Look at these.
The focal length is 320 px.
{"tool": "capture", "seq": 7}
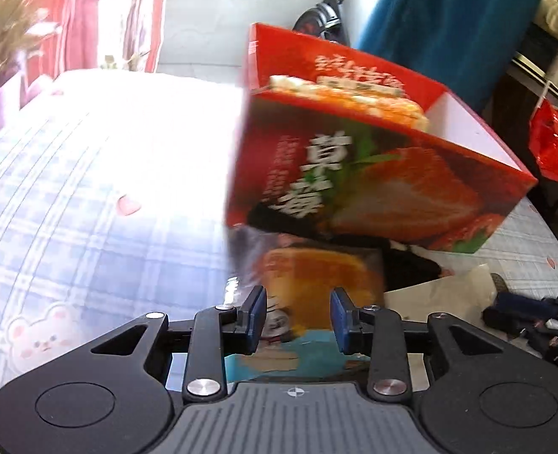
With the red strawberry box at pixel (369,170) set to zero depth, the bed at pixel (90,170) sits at 0.042 m.
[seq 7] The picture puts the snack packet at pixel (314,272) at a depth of 0.198 m.
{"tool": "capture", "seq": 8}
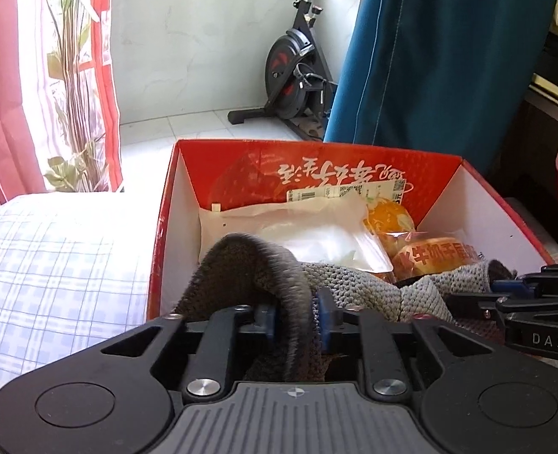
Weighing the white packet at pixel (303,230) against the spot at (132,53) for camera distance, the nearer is the white packet at pixel (303,230).
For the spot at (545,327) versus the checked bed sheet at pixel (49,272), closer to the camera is the spot at (545,327).
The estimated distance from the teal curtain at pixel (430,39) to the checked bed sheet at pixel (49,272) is 0.535 m.
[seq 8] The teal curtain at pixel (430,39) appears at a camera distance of 0.322 m.
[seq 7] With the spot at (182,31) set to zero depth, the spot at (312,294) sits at -1.425 m.
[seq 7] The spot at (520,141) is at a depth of 0.713 m.
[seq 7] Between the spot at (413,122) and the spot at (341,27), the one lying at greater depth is the spot at (341,27).
